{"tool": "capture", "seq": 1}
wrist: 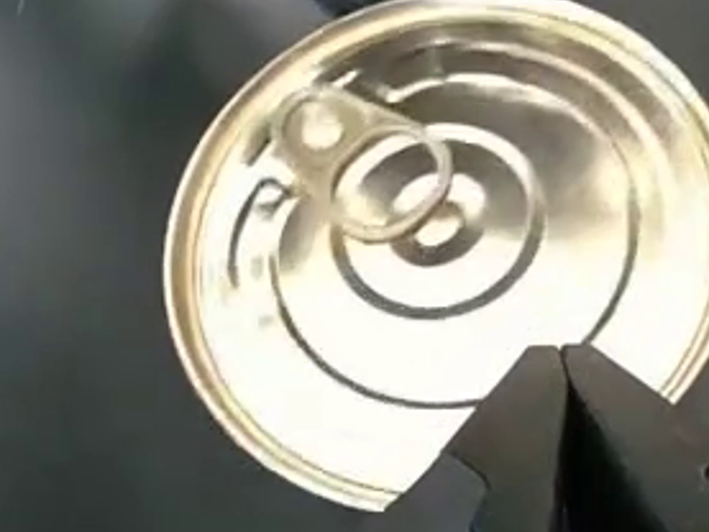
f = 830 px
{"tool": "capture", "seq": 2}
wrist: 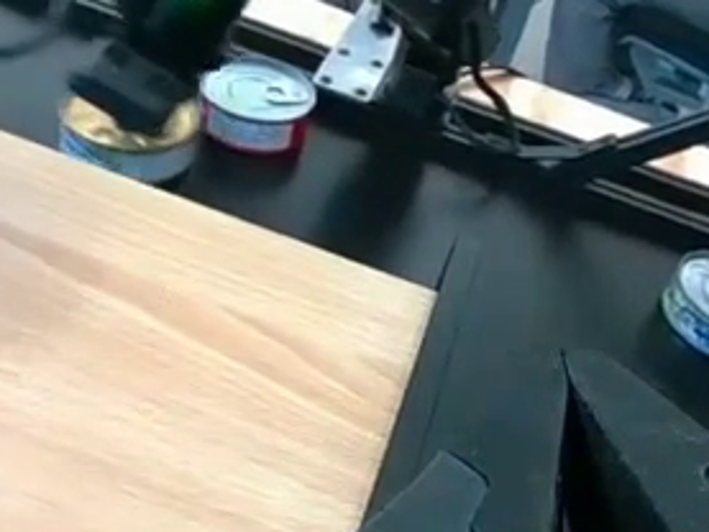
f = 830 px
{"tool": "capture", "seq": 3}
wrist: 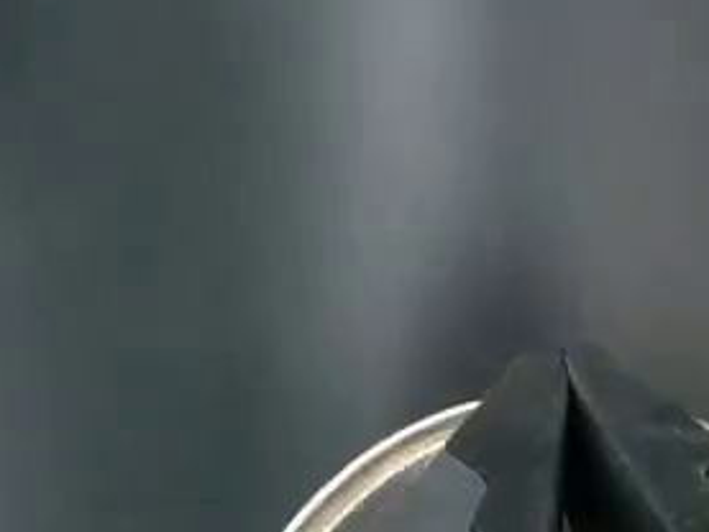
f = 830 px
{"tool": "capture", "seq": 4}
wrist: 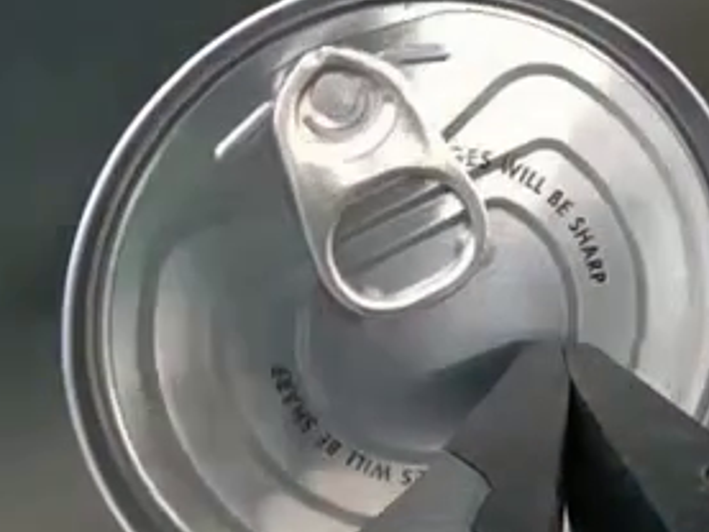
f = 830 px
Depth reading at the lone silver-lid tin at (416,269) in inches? approximately 4.7 inches
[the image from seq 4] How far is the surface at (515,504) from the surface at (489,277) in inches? approximately 2.2 inches
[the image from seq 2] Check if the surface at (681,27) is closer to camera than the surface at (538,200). no
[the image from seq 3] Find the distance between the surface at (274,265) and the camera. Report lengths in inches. approximately 6.2 inches
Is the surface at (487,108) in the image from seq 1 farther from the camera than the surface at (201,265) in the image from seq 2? no
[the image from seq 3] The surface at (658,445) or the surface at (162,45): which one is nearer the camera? the surface at (658,445)
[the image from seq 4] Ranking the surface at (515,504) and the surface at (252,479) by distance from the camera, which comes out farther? the surface at (252,479)
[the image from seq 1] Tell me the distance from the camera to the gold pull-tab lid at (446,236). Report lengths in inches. approximately 5.0 inches
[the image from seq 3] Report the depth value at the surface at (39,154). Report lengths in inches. approximately 6.6 inches
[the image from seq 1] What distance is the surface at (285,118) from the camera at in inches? approximately 5.0 inches
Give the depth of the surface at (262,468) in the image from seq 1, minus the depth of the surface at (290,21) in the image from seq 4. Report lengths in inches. 1.6 inches
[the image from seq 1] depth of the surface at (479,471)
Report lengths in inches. approximately 2.7 inches
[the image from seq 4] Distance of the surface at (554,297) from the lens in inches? approximately 4.6 inches
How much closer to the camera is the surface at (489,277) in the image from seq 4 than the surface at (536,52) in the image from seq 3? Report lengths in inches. 1.6 inches
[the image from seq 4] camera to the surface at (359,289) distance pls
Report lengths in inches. approximately 4.7 inches
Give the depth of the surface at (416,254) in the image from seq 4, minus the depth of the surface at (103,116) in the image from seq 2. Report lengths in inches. -14.1 inches
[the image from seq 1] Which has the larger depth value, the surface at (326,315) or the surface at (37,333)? the surface at (37,333)
